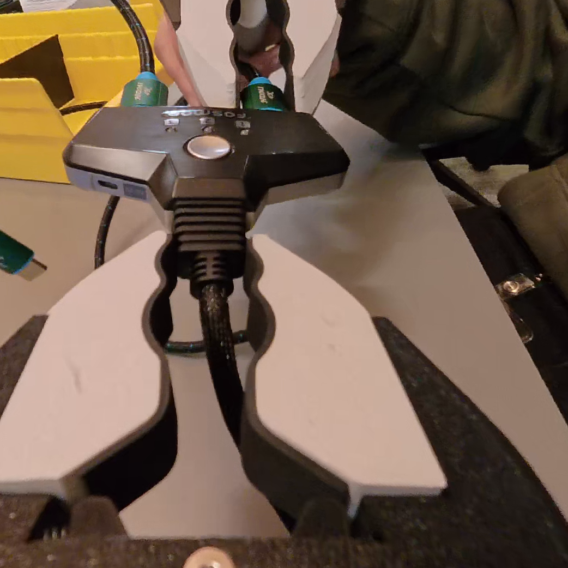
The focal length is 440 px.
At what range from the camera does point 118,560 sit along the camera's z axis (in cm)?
4.9

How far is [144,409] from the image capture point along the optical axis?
70 mm

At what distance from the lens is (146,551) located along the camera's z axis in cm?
5.0

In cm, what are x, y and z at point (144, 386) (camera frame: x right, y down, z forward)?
(-2.5, 1.8, 7.4)

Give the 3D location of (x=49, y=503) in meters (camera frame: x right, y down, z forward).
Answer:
(-0.033, 0.030, 0.056)

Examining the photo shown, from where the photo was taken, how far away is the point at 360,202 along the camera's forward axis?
35.4 centimetres

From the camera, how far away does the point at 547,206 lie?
312 millimetres

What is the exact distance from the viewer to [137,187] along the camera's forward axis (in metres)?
0.139

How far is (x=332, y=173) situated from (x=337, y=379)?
0.095 metres

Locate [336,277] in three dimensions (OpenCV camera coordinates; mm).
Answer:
(31, -4, 295)

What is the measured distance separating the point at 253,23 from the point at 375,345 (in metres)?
0.221

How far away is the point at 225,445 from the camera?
21.2 centimetres

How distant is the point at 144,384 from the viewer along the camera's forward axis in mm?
75

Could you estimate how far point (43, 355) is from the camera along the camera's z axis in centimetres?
7.7
